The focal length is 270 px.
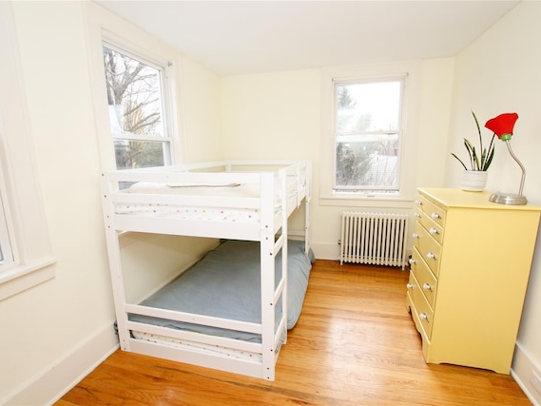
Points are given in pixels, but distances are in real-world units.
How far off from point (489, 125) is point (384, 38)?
1151 mm

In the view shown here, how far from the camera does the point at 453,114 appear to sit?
8.72 ft

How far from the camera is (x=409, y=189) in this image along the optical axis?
9.63 ft

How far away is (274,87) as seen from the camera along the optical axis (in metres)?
3.09

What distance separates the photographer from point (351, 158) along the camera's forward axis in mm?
3091

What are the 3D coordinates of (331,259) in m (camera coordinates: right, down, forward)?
(0.73, 0.67, 3.25)

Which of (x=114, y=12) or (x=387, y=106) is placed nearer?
(x=114, y=12)

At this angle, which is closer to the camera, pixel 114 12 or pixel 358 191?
pixel 114 12

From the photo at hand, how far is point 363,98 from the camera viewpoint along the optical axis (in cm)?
296

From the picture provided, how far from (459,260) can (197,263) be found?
84.1 inches

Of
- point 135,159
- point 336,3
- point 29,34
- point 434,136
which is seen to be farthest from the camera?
point 434,136

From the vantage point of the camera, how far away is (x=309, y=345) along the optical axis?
1760 millimetres

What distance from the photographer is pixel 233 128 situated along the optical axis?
130 inches

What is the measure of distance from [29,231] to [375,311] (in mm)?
2278

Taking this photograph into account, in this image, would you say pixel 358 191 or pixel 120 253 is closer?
pixel 120 253

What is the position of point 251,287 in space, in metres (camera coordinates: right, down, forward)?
(-0.15, 0.68, 2.18)

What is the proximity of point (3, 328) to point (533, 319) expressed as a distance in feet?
8.48

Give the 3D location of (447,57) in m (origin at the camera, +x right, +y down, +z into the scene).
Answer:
(1.72, -1.42, 2.64)

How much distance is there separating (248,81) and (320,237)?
2.03m

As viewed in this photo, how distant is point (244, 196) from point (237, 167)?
6.77 ft

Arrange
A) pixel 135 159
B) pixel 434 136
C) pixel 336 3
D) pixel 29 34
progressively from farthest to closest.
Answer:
pixel 434 136 → pixel 135 159 → pixel 336 3 → pixel 29 34

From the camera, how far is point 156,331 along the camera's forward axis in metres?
1.65

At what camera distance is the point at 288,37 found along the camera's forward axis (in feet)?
7.04
